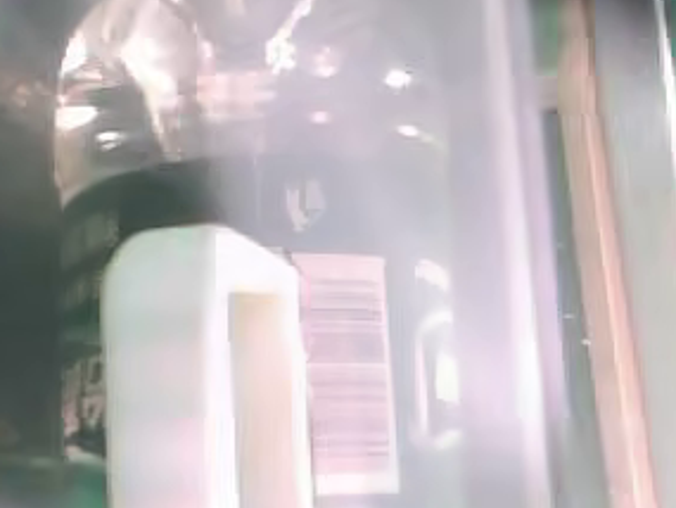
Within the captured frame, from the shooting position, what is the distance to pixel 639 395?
25.9 cm

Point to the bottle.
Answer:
[250, 214]

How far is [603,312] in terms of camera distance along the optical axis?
0.859ft

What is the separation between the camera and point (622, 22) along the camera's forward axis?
0.888 feet

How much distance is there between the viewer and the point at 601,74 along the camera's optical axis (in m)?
0.27

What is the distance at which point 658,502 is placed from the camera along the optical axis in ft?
0.84

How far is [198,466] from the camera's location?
102 millimetres

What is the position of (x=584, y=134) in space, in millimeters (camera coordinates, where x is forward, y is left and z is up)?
(268, -53, 26)

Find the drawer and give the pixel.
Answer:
(463,286)

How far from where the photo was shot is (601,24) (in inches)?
10.68

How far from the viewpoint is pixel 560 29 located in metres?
0.27
